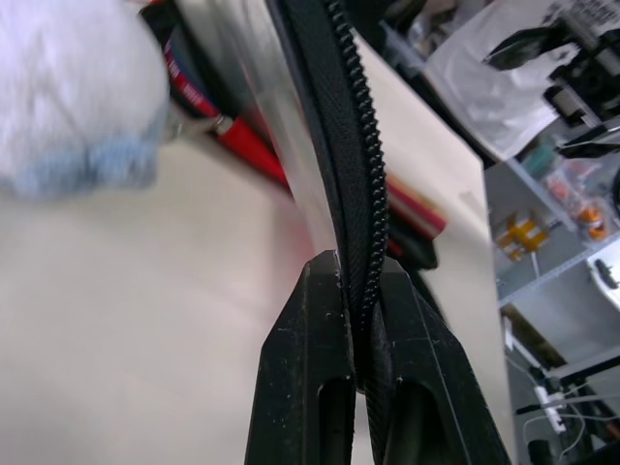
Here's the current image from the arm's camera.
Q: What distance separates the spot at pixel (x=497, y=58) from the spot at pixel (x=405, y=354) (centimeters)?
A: Approximately 25.8 centimeters.
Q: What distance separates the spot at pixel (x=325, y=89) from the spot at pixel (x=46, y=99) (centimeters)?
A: Approximately 10.5 centimeters.
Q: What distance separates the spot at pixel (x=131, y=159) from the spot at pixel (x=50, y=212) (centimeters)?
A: Approximately 3.4 centimeters.
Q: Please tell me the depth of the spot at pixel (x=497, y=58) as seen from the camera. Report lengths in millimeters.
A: Approximately 251 millimeters.
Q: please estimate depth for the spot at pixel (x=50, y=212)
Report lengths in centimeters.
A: Approximately 13.4 centimeters.
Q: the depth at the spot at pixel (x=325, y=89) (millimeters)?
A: Approximately 60 millimeters.
